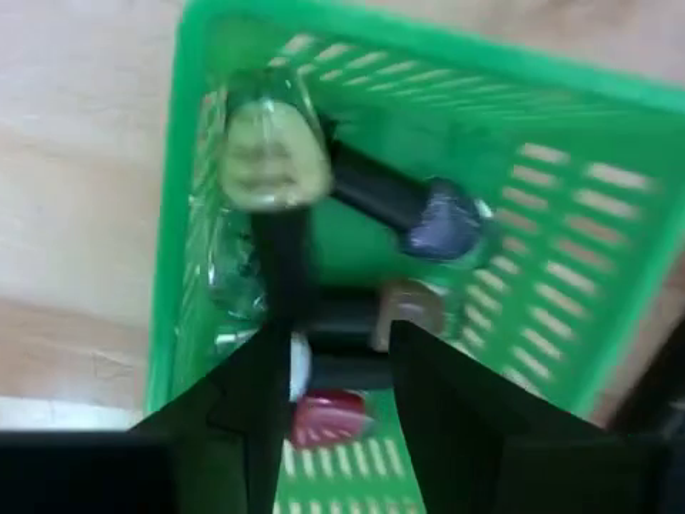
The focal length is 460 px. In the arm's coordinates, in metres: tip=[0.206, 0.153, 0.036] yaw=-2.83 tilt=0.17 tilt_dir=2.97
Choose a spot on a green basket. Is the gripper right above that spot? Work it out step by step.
Green basket: pixel (587, 149)
Going straight down, the gripper lands at: (323, 289)
Offset right in the image ≈ 0.068 m
Offset up in the image ≈ 0.038 m
Image right, in the arm's axes = (cos(yaw), sin(yaw)) = (cos(-2.83), sin(-2.83)) = (-0.952, -0.307)
Image up, in the arm's axes = (-sin(yaw), cos(yaw)) = (0.307, -0.952)
Move = offset right * image right + offset up * image up = 0.068 * (-0.952, -0.307) + 0.038 * (0.307, -0.952) = (-0.053, -0.057) m
New position = tip + move = (0.206, 0.153) + (-0.053, -0.057) = (0.153, 0.096) m
Length of the move = sqrt((-0.053)^2 + (-0.057)^2) = 0.078 m
Lined up (within 0.02 m)? 0.078 >= 0.02, so no
